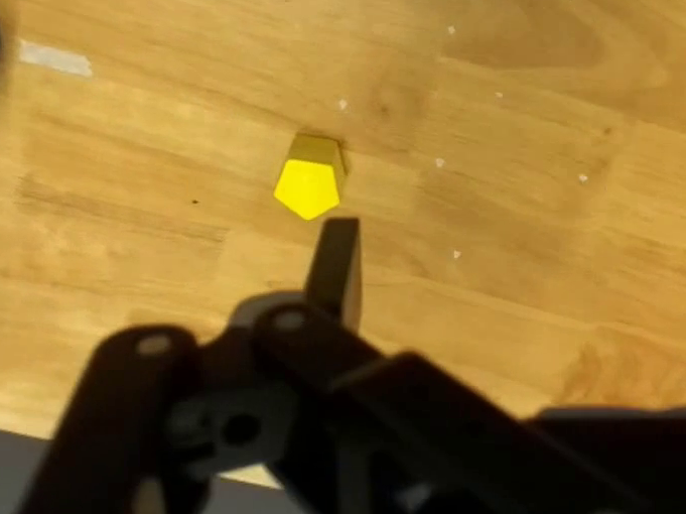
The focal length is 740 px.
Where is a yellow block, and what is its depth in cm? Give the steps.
Location: (311, 180)
Edges: (300, 216), (326, 138)
Size in the image = √((326 - 300)² + (216 - 138)²) = 82 px
True size ≈ 5.4 cm
Distance from the camera = focal length · true size / size in the image = 740 · 5.4 / 82 = 48.7 cm
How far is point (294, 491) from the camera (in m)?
0.110
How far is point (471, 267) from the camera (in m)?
0.549
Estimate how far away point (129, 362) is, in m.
0.101
